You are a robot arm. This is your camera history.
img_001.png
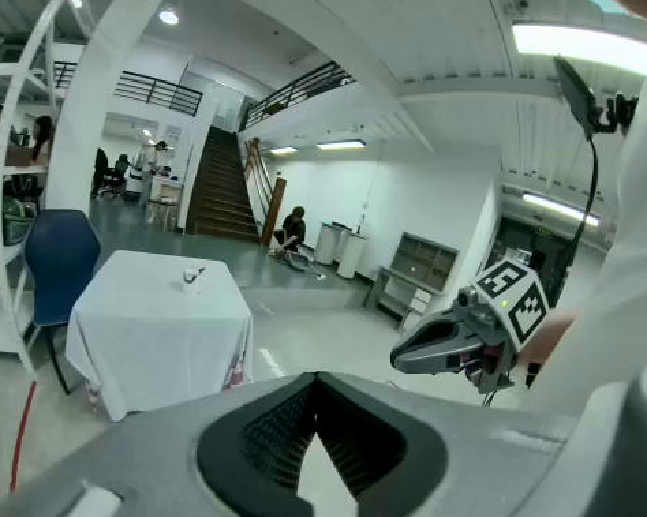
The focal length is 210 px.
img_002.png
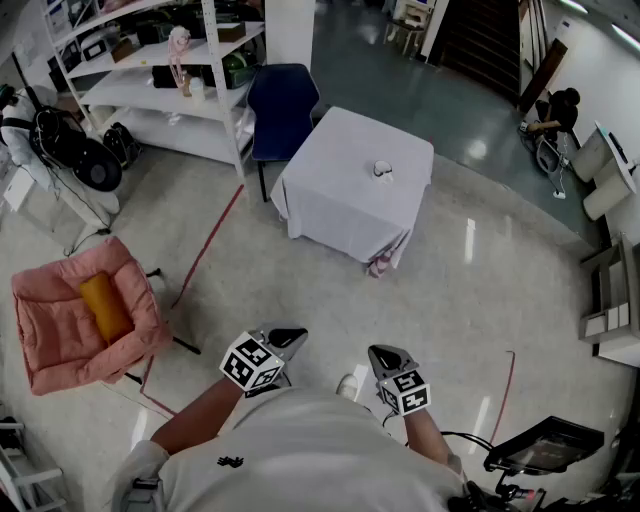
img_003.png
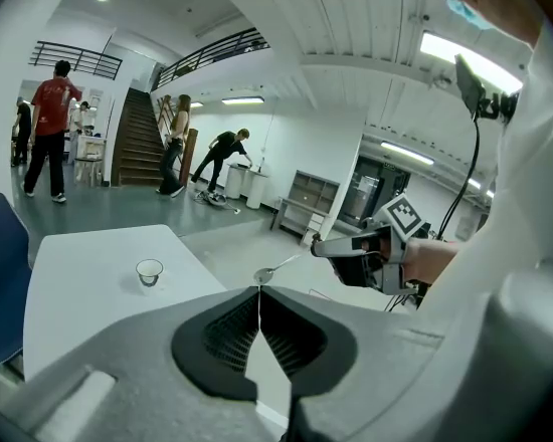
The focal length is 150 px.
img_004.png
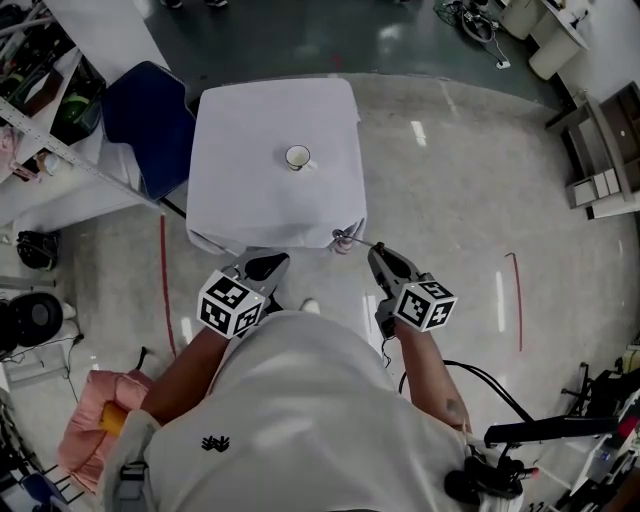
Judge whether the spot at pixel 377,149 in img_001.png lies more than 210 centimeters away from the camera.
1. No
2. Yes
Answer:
2
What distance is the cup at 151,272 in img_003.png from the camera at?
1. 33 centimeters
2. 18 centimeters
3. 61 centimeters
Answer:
1
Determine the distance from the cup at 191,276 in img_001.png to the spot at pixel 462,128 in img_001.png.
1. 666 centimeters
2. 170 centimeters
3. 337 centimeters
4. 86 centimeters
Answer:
3
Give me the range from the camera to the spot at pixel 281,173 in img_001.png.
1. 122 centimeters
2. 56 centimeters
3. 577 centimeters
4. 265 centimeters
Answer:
3
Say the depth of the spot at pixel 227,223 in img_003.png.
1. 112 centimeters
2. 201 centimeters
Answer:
2
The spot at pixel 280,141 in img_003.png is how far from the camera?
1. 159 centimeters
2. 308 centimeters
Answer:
2
